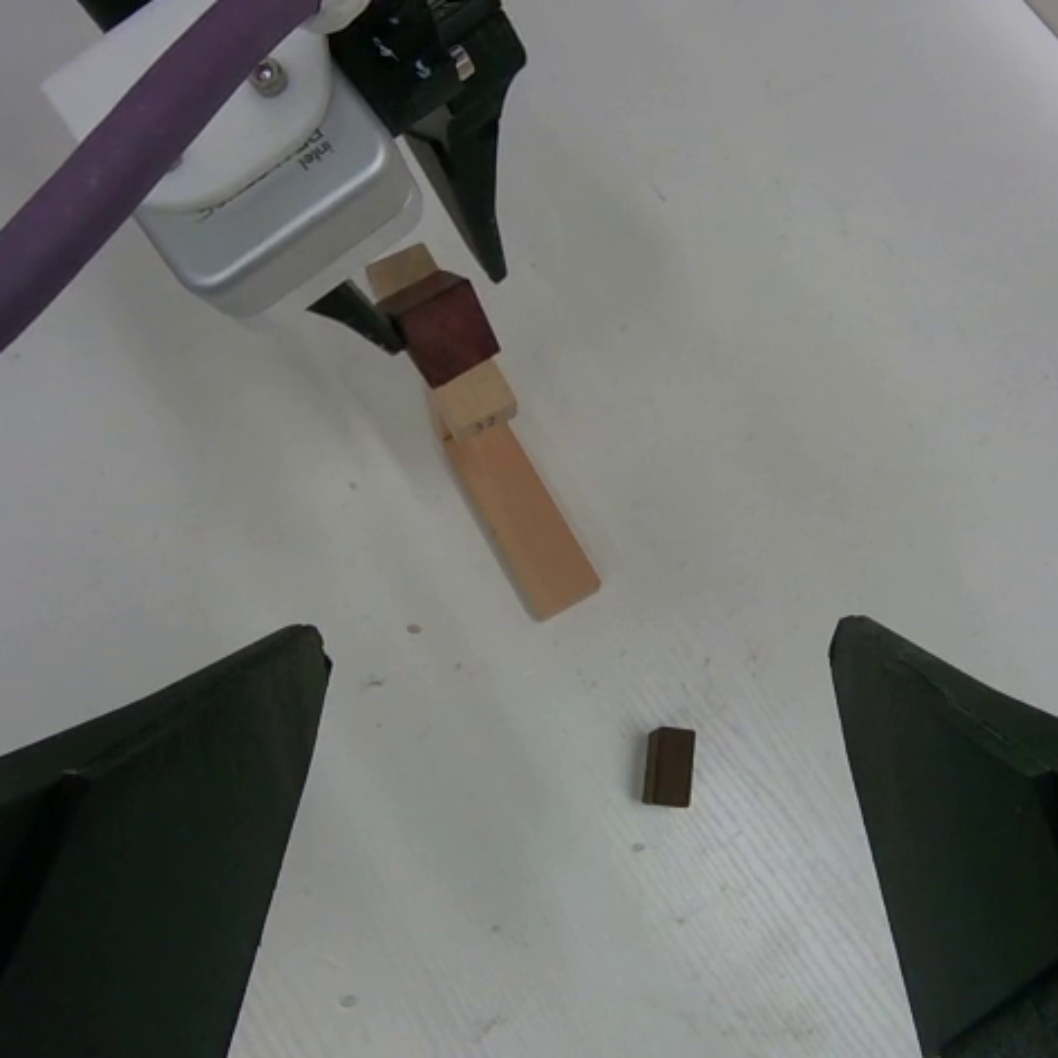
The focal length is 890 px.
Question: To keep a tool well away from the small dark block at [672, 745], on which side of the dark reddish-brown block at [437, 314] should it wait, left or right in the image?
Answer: left

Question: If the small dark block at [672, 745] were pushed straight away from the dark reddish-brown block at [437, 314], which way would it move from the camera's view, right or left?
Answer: right

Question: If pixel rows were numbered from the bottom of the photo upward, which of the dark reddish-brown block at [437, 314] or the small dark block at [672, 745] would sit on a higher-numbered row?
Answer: the dark reddish-brown block

